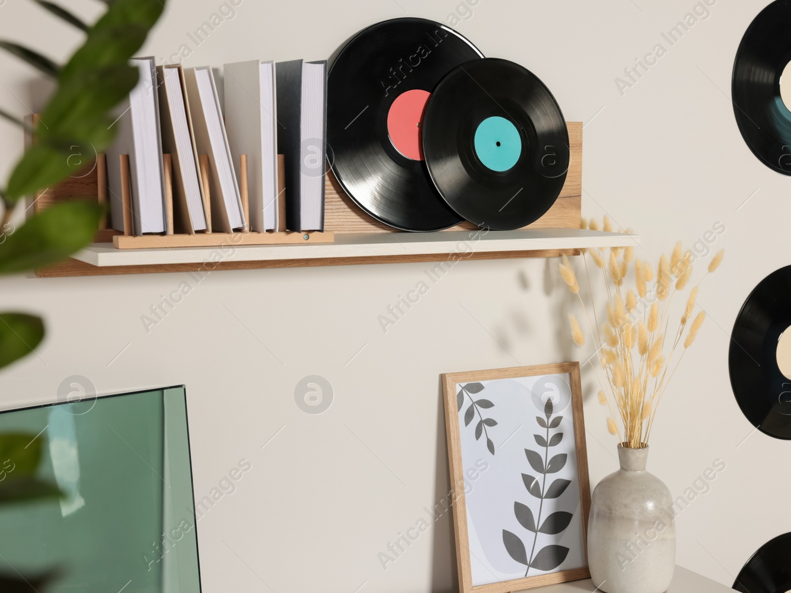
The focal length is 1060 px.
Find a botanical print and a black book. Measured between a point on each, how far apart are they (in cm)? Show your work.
Botanical print: at (521, 479), depth ≈ 168.4 cm
Black book: at (303, 140), depth ≈ 136.7 cm
Difference across the image ≈ 58.5 cm
Depth difference = 168.4 − 136.7 = 31.7 cm
Distance = √(difference across the image² + depth difference²) = √(58.5² + 31.7²) = 66.5 cm
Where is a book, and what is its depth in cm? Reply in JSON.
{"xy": [141, 156], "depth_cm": 127.9}
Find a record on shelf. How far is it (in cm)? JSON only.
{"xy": [390, 118], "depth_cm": 155.7}
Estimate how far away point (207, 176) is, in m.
1.348
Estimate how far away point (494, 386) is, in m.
1.679
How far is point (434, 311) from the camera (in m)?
1.645
